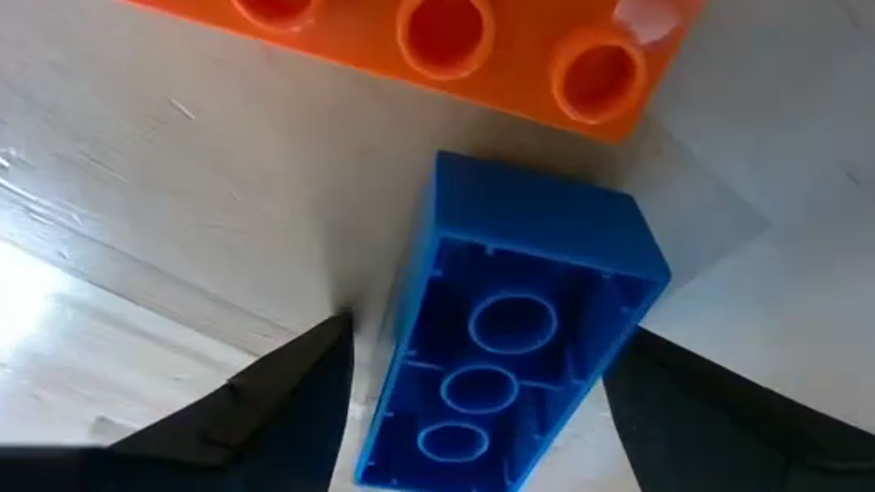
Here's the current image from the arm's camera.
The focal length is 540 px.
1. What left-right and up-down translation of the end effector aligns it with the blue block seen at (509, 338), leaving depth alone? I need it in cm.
0.1 cm right, 1.5 cm up
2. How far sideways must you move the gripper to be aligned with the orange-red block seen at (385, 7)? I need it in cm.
1.5 cm left
